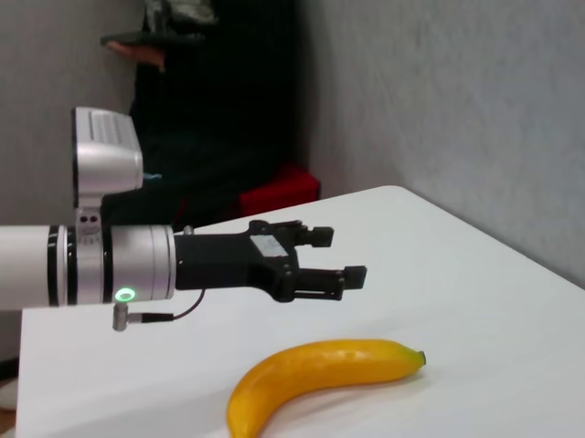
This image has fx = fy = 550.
Q1. What's the z-distance of the banana at column 320, row 376 from the camera?
A1. 511 millimeters.

Q2. What's the z-distance of the spot at pixel column 306, row 374 from the camera?
A2. 510 millimeters.

Q3. What's the z-distance of the spot at pixel column 564, row 342 from the camera?
A3. 553 millimeters.

Q4. What's the z-distance of the spot at pixel column 384, row 283 from the camera?
A4. 679 millimeters.

Q5. What's the z-distance of the spot at pixel column 386, row 119 from the camera?
A5. 959 millimeters.

